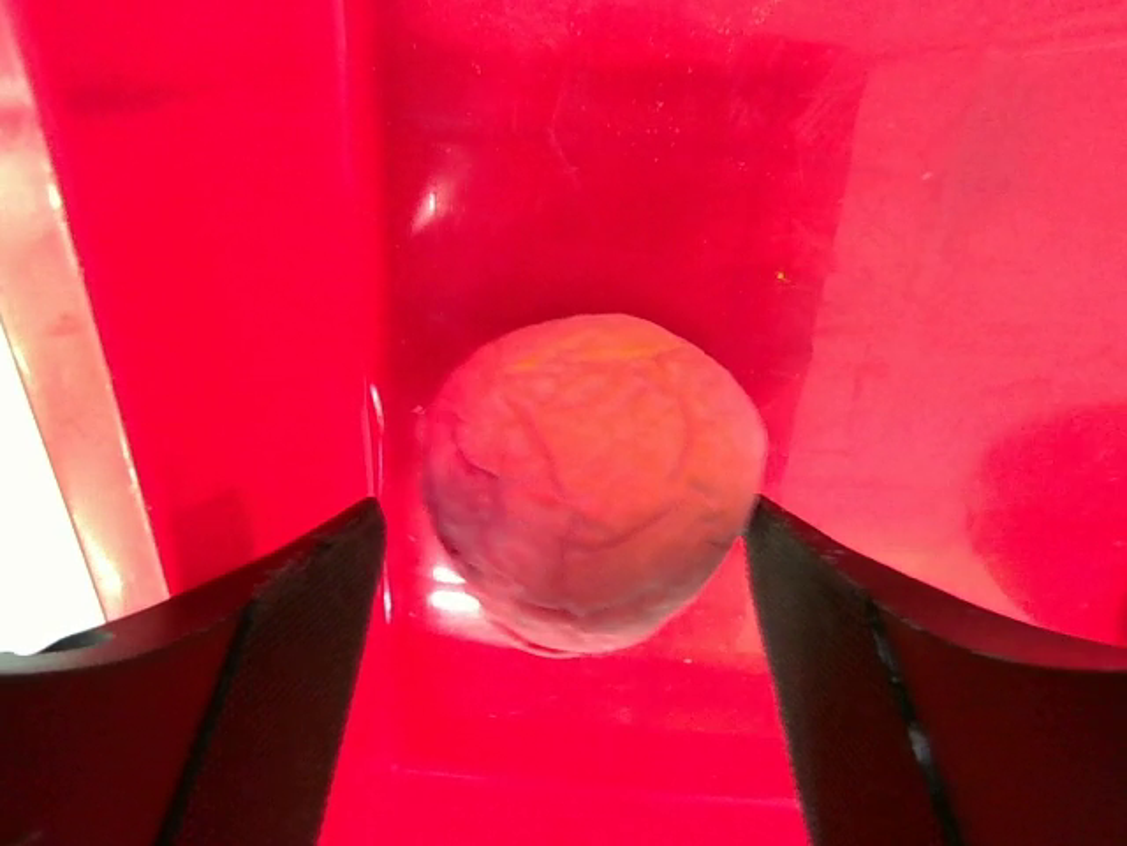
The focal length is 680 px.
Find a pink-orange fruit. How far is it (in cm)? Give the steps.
Pixel: (594, 478)
Endpoints: (451, 560), (740, 388)
Size in pixels = √((740 − 451)² + (560 − 388)²) = 336 px
True size ≈ 6.7 cm
Depth = focal length × true size ÷ size in pixels = 680 × 6.7 ÷ 336 = 13.6 cm
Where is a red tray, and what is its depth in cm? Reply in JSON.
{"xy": [196, 265], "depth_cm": 9.9}
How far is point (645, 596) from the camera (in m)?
0.128
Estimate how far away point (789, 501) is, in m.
0.174
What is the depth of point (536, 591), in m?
0.129
